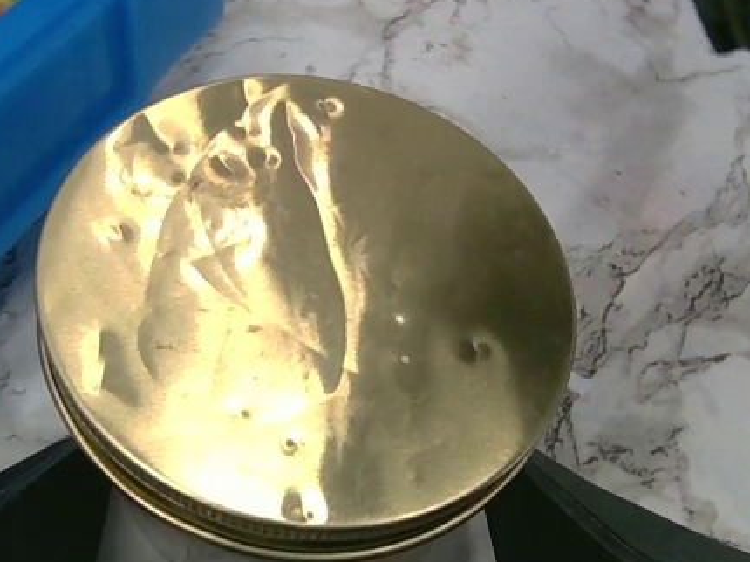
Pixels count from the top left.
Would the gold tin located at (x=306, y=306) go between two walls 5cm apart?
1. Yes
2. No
2. No
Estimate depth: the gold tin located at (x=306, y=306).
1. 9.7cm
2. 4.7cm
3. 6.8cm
1. 9.7cm
